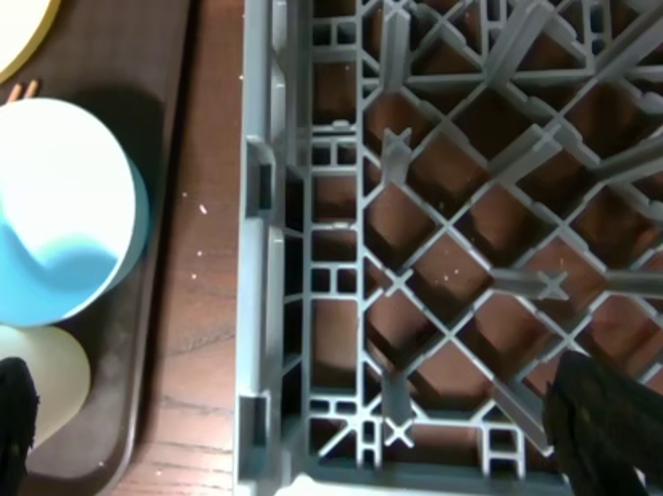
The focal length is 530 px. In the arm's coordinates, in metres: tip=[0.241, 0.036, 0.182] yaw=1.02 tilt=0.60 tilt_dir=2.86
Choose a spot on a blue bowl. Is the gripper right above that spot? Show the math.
Blue bowl: pixel (36, 213)
Spot straight below the gripper: (347, 325)
Error right in the image ≈ -0.186 m
Error up in the image ≈ 0.064 m
Image right, in the arm's axes = (cos(yaw), sin(yaw)) = (cos(1.02), sin(1.02)) = (0.523, 0.852)
Image up, in the arm's axes = (-sin(yaw), cos(yaw)) = (-0.852, 0.523)
Move = error right × image right + error up × image up = -0.186 × (0.523, 0.852) + 0.064 × (-0.852, 0.523) = (-0.152, -0.125) m
Target = tip + move = (0.241, 0.036) + (-0.152, -0.125) = (0.089, -0.089) m
Distance to move = √((-0.152)² + (-0.125)²) = 0.197 m
Lined up (within 0.02 m)? 0.197 ≥ 0.02, so no
